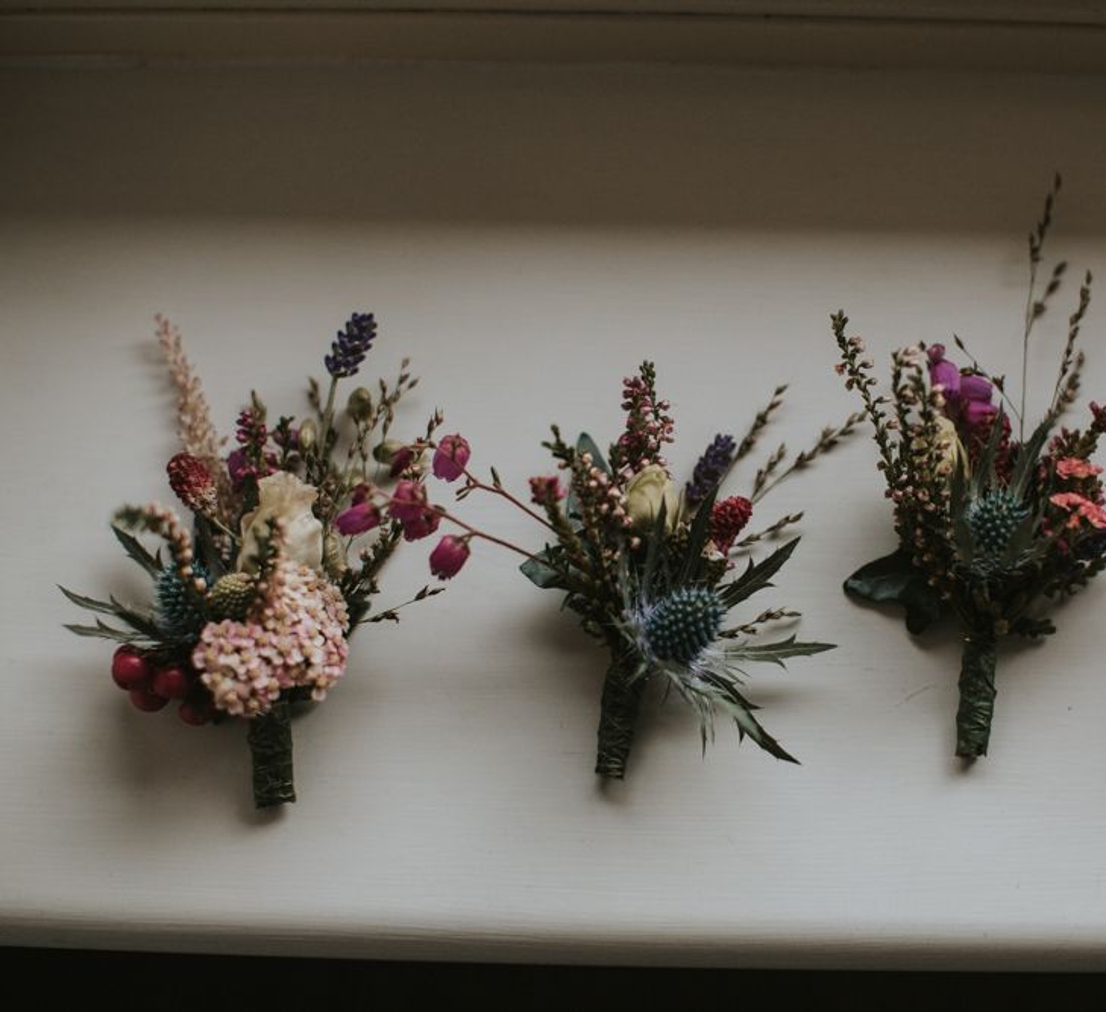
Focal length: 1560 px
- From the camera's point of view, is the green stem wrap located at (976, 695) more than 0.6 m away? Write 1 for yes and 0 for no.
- 0
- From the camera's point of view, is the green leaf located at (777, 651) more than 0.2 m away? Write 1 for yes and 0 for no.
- 1
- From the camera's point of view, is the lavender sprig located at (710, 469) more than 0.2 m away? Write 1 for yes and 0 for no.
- 1
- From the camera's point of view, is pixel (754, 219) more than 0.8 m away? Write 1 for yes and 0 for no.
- 0
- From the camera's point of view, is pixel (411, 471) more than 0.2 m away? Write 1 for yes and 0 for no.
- 1
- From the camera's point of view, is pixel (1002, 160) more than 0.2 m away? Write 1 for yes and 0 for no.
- 1
